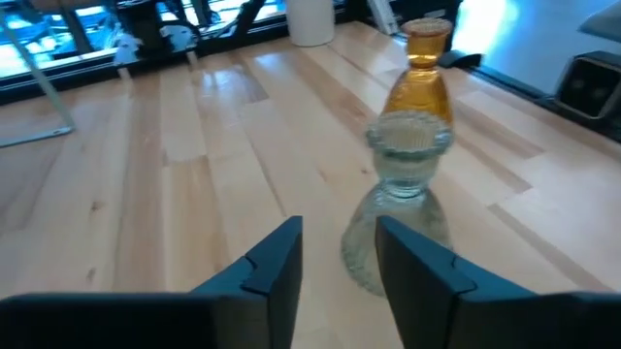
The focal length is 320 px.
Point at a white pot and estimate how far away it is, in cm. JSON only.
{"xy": [307, 18], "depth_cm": 50.3}
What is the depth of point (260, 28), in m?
0.570
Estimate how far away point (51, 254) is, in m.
0.242
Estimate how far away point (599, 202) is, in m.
0.218
